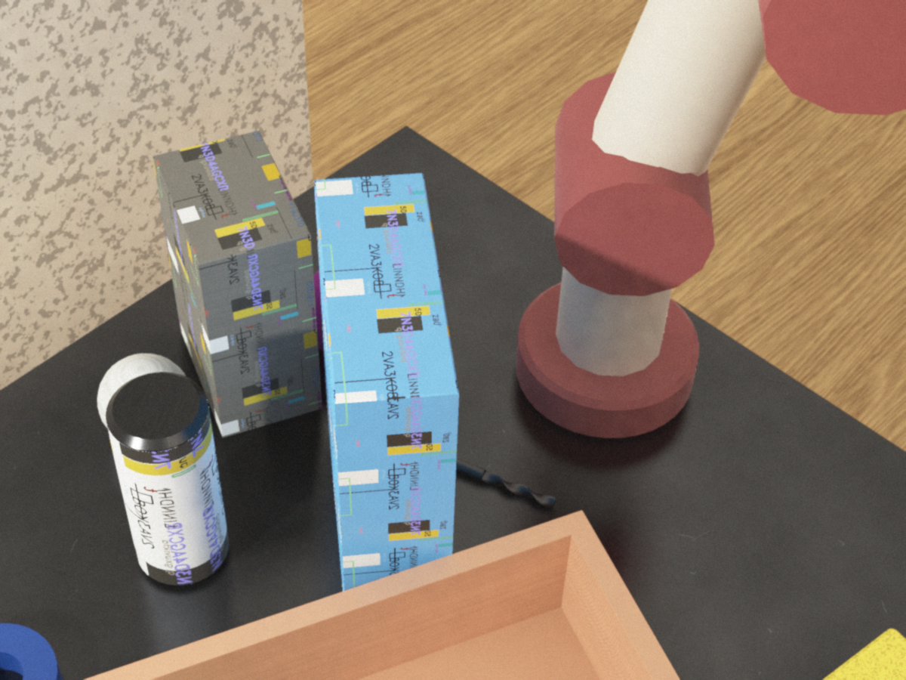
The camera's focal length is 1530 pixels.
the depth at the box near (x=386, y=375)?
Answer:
71.5 cm
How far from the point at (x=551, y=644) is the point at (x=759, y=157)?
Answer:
145.4 cm
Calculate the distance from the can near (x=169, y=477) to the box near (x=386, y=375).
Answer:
15.3 cm
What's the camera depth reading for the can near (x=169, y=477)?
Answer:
79.9 cm
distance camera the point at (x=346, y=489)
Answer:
75.5 cm
